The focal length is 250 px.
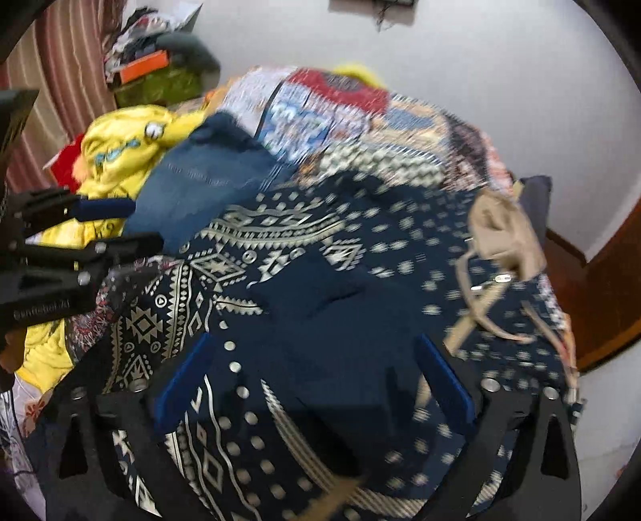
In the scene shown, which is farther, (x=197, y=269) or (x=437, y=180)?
(x=437, y=180)

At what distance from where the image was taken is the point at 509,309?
180 millimetres

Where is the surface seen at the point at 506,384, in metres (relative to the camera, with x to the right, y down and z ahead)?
(0.188, 0.115, 0.162)

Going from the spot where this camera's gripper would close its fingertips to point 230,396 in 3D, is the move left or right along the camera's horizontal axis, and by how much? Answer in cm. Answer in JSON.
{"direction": "left", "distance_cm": 5.5}

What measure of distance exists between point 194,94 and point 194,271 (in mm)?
1637

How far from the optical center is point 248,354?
16.6 centimetres

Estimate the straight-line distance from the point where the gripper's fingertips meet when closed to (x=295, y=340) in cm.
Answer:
5.3

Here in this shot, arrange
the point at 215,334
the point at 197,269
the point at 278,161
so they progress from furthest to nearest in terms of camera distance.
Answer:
the point at 278,161, the point at 197,269, the point at 215,334

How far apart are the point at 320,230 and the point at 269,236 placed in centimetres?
4.9

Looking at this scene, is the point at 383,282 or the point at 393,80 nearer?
the point at 383,282

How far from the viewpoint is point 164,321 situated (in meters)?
0.18

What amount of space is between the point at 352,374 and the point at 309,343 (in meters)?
0.04

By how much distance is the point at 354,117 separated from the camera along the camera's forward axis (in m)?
0.45

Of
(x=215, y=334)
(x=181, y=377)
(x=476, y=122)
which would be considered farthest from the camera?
(x=476, y=122)

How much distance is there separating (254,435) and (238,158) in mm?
407

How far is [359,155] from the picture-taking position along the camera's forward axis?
35.2 cm

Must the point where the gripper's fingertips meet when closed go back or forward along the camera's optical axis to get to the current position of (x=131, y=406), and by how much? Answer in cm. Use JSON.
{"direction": "back", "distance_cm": 7.8}

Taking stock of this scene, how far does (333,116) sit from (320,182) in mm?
275

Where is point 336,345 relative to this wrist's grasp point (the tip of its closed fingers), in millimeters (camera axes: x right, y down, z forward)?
(17, 23, 47)

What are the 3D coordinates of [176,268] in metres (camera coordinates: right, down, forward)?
(-0.126, 0.003, 0.205)

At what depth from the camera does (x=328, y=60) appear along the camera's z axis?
96.2 cm

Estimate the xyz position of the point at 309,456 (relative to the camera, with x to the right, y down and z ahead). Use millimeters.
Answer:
(-2, 122, 123)

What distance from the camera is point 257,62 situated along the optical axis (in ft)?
3.45

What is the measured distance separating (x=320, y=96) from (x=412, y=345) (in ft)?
1.69

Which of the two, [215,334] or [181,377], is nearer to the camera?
[181,377]

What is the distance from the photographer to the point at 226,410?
0.440 ft

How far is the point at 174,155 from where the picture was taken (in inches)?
13.72
